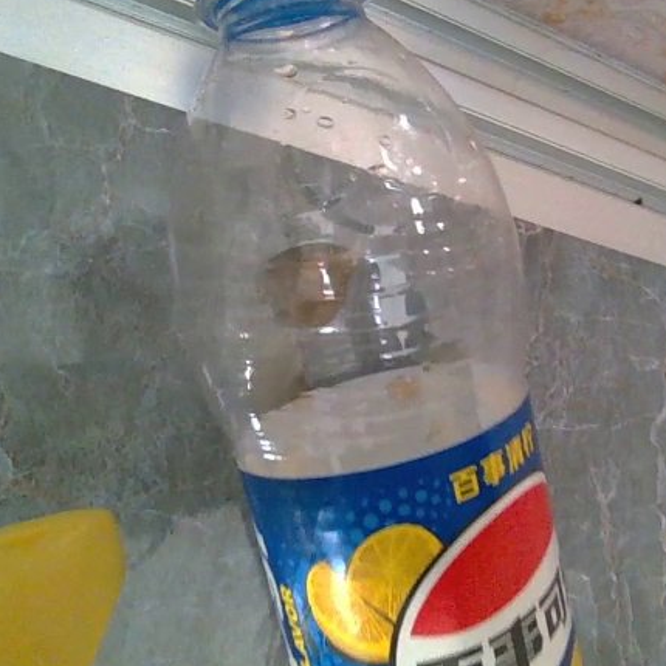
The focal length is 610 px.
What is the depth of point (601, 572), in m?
0.182
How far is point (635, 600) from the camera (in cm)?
18.8
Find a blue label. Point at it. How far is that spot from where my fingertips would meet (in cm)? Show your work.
Where the fingertips would meet: pixel (416, 526), depth ~ 9.4 cm
Blue label: pixel (411, 566), depth ~ 9.4 cm
Ahead = object depth - fingertip depth = 9.4 - 9.4 = 0.0 cm
Right of the fingertips ~ -0.1 cm
Down from the fingertips ~ 0.6 cm
Distance = sqrt(ahead**2 + right**2 + down**2) = sqrt(0.0**2 + (-0.1)**2 + 0.6**2) = 0.6 cm
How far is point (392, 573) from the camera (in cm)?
9.4
